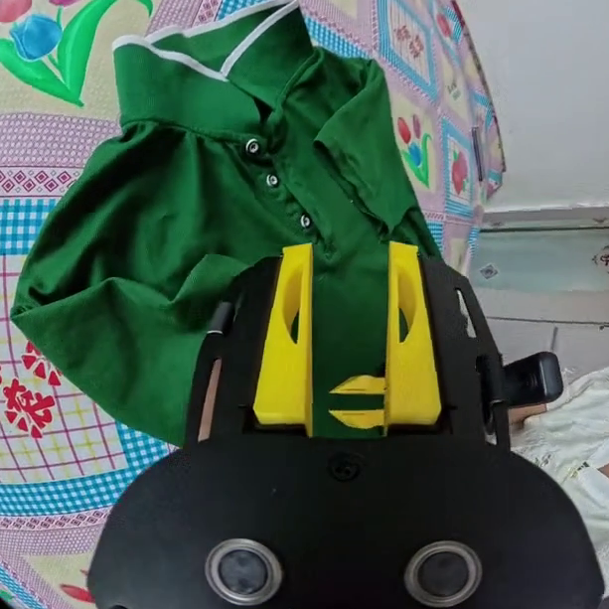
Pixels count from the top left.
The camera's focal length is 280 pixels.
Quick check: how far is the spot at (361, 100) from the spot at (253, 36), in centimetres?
approx 20.3 cm

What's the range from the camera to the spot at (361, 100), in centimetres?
35.9 cm from the camera.

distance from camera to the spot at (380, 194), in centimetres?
43.7 cm, roughly.

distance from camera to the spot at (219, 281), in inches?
10.2 in, roughly.

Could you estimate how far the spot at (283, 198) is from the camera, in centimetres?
Roughly 32.7 cm from the viewpoint.

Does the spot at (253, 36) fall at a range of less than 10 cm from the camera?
no

